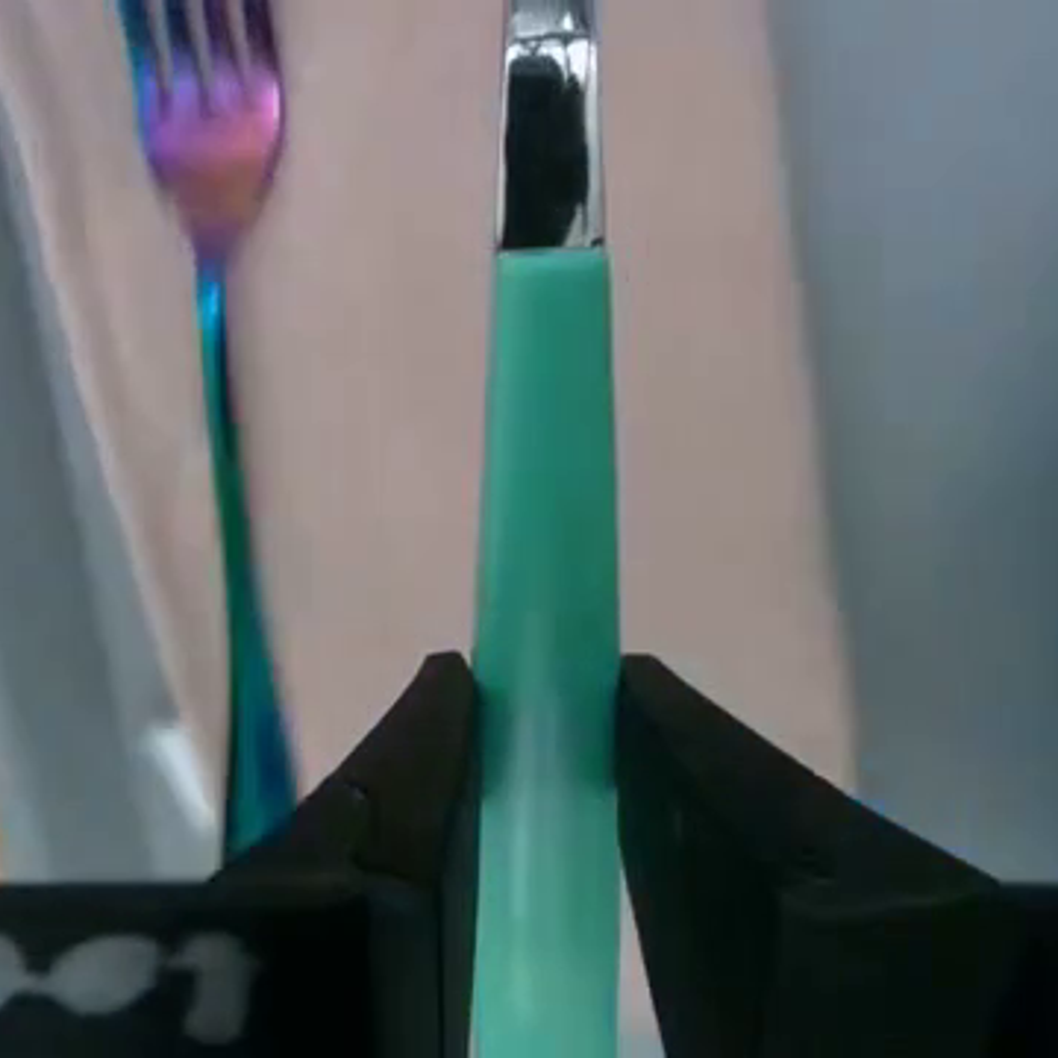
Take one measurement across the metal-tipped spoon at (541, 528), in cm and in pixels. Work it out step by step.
Actual span ≈ 1.4 cm
Endpoints: (481, 528), (616, 529)
Span in the image = √((616 − 481)² + (529 − 528)²) = 135 px
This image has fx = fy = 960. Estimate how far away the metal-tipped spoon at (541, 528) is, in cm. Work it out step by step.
Distance = focal length × actual span ÷ span in the image = 960 × 1.4 ÷ 135 = 10.0 cm
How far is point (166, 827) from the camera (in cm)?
21.1
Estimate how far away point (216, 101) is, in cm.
16.2
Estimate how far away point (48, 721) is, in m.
0.194
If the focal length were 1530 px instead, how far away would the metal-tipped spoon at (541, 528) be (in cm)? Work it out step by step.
Distance = focal length × actual span ÷ span in the image = 1530 × 1.4 ÷ 135 = 15.9 cm
